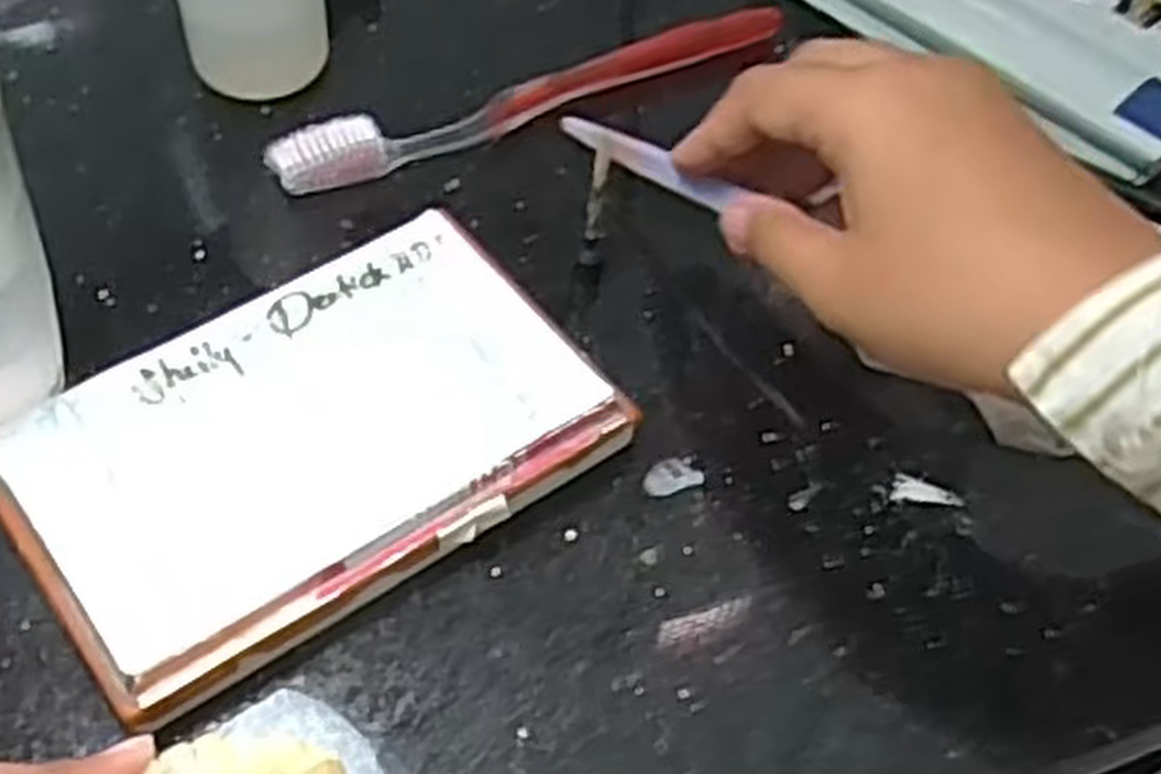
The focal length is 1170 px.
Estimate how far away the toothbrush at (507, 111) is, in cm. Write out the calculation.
Edges: (269, 170), (781, 30)
Actual size across the line of sight ≈ 18.0 cm
Size in the image = √((781 - 269)² + (170 - 30)²) = 531 px
Depth = focal length · actual size / size in the image = 1170 · 18.0 / 531 = 39.7 cm
